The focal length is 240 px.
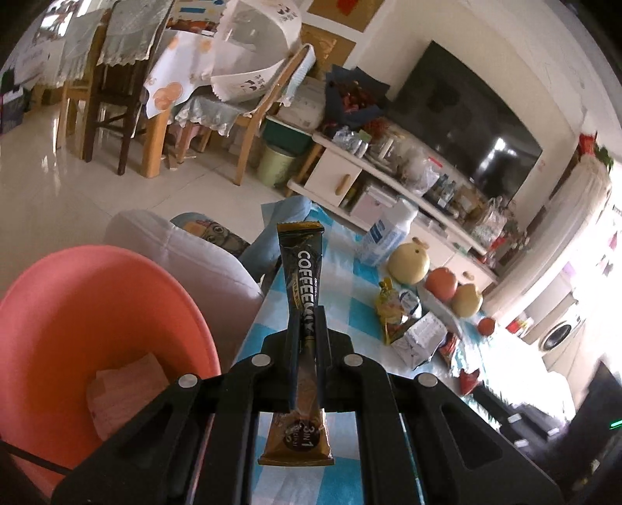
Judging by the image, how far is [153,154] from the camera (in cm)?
93.9

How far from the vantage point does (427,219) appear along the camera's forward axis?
142.1 cm

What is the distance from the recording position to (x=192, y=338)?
172mm

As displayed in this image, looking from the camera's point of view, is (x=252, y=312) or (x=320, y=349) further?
(x=252, y=312)

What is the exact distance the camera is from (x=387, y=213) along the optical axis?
39.1 cm

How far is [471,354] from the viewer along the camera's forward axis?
1.241ft

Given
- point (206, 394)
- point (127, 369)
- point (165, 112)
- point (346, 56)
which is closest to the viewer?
point (206, 394)

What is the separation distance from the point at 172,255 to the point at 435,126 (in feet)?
5.395

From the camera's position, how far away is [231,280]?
264 mm

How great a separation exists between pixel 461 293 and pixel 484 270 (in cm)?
143.4

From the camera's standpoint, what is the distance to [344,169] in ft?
4.244

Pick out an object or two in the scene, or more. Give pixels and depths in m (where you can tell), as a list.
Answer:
- yellow wrapper (389, 307): 0.324 m
- crumpled white-and-blue carton (422, 342): 0.296 m
- pink plastic basin (97, 311)
- white bottle (389, 233): 0.385 m

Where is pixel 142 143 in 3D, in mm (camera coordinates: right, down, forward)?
(-1084, -724, 1171)

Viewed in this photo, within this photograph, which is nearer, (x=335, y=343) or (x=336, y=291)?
(x=335, y=343)

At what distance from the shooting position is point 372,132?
4.312 feet

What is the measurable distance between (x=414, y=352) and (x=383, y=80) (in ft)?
5.175

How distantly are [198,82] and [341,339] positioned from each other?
46.49 inches

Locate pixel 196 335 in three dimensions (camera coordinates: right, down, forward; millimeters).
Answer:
(-85, 63, 161)
